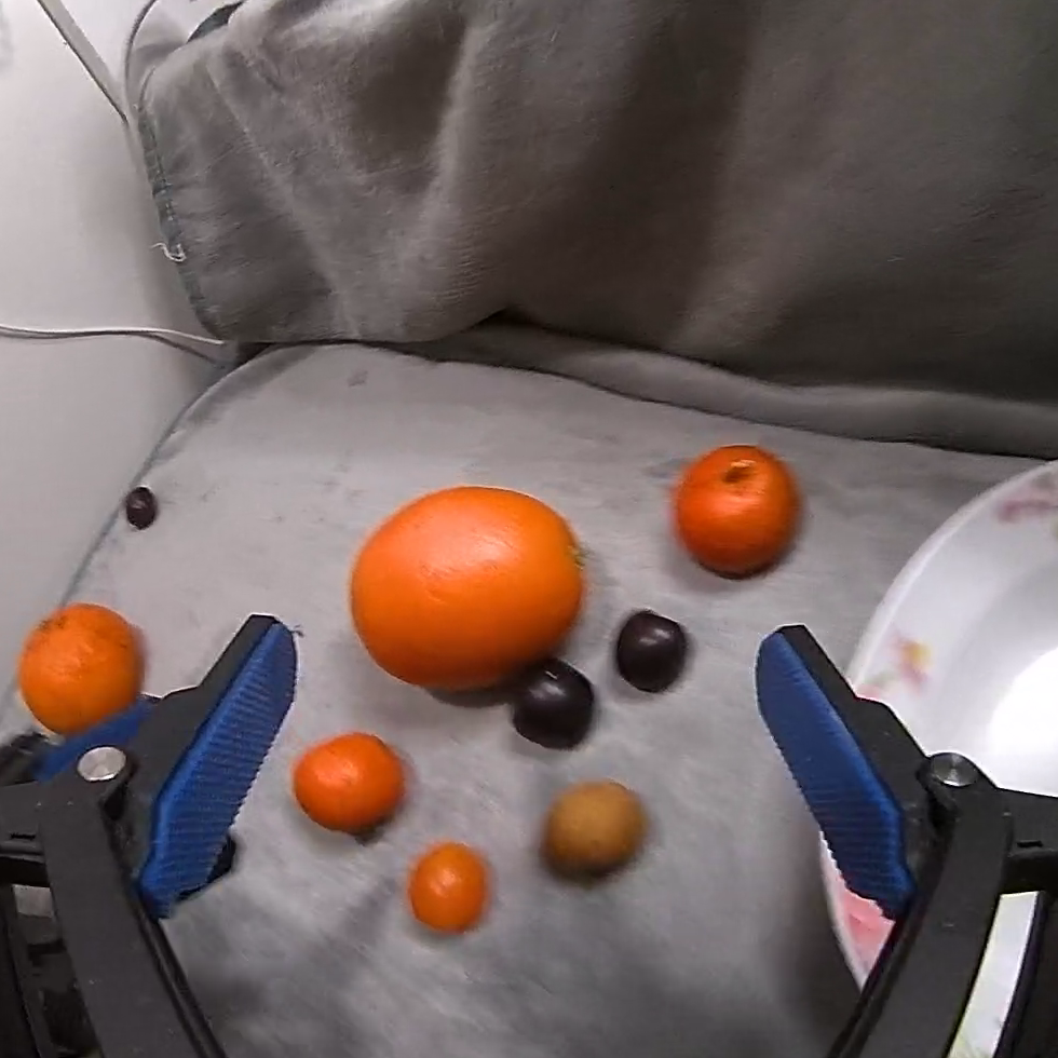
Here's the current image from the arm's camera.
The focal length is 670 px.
Dragging the mouse pointer from the large orange at (464,585) to the dark fruit at (651,653) in this image, which way would it move, left or right?
Answer:
right
Which of the dark fruit at (651,653) or the large orange at (464,585) would a right-to-left scan of the image pass over second?
Answer:
the large orange
